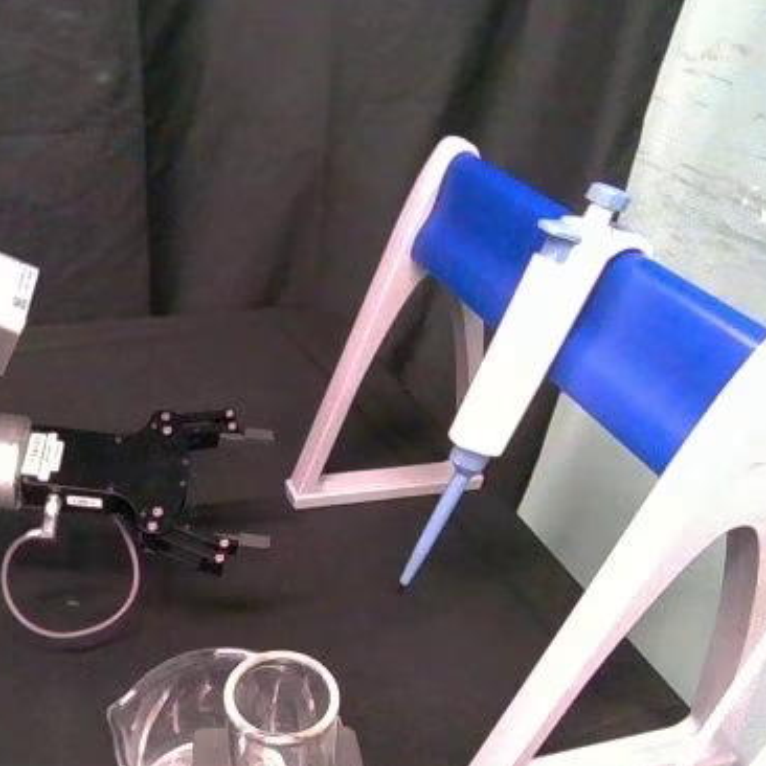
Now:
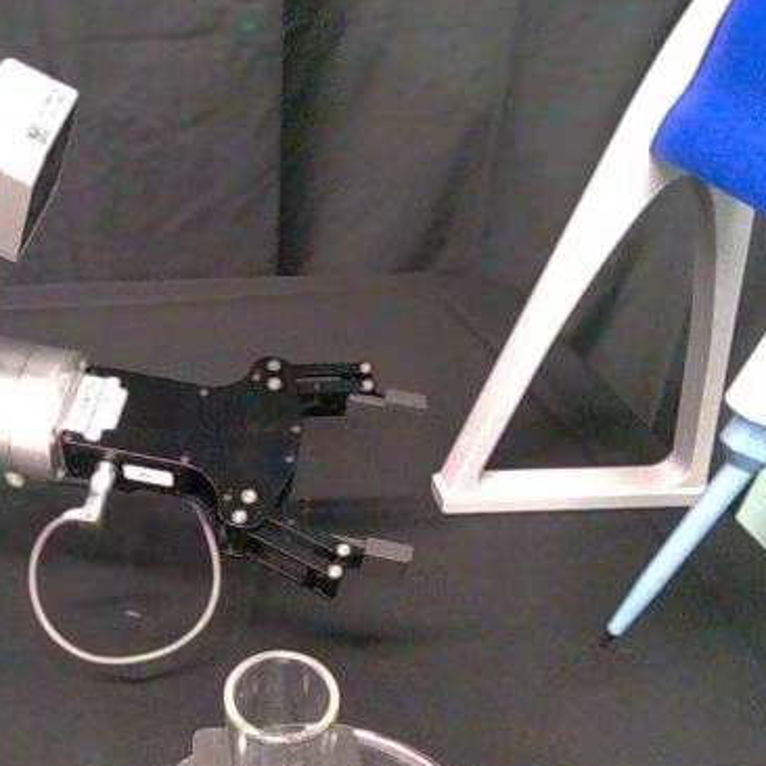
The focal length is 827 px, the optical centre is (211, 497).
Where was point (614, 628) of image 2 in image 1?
[403, 581]
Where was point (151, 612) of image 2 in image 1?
[87, 599]
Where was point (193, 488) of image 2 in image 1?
[117, 508]
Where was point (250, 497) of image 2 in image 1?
[158, 512]
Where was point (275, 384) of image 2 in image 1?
[167, 430]
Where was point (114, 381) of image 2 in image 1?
[53, 436]
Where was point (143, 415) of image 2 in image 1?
[77, 459]
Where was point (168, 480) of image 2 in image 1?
[99, 504]
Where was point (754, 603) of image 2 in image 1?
[510, 556]
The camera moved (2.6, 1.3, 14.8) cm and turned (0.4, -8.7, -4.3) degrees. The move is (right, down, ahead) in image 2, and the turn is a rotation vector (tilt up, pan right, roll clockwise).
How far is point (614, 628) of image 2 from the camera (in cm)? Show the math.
Same point in image 1: (403, 581)
Lens distortion: small
Without the rotation = (403, 581) rotated by (-0.4, 8.7, 4.3) degrees = (534, 611)
Shift in x = 534 - 614 = -80 px
Pixels from centre = 534 - 211 = 323 px
Depth = (focal length * move right - pixels from centre * move ahead) / shift = (827 * 2.6 - 323 * 14.8) / (-80) = (2150.2 - 4780.4) / (-80) = -2630.2 / (-80) = 32.9 cm
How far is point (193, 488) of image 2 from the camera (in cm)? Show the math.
Same point in image 1: (117, 508)
Lens distortion: small
Without the rotation = (117, 508) rotated by (-0.4, 8.7, 4.3) degrees = (242, 511)
Shift in x = 242 - 193 = 49 px
Pixels from centre = 242 - 211 = 31 px
Depth = (focal length * move right - pixels from centre * move ahead) / shift = (827 * 2.6 - 31 * 14.8) / 49 = (2150.2 - 458.8) / 49 = 1691.4 / 49 = 34.5 cm
